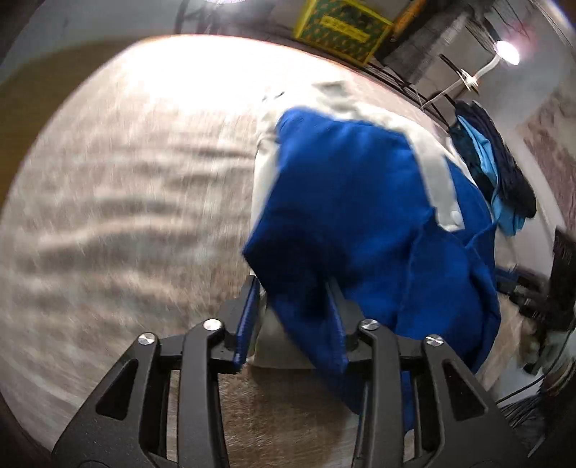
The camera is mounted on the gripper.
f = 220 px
pixel (271, 233) depth (from camera): 111 millimetres
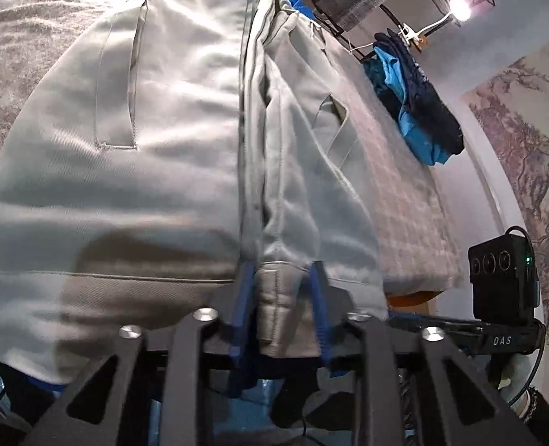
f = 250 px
pixel (316, 180) depth (from camera): 160 millimetres
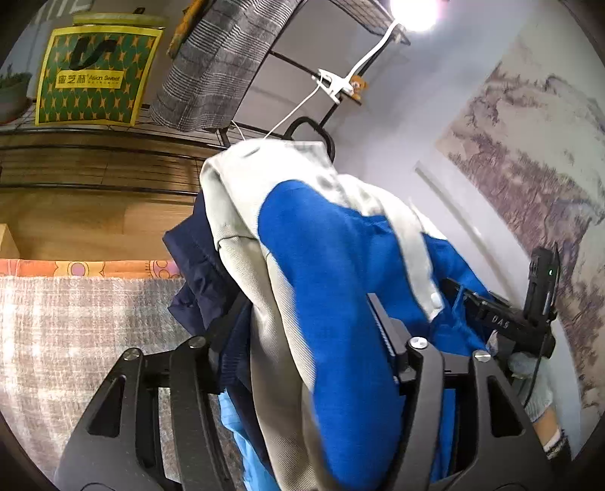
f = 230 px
pixel (216, 272) depth (from camera): 117 millimetres
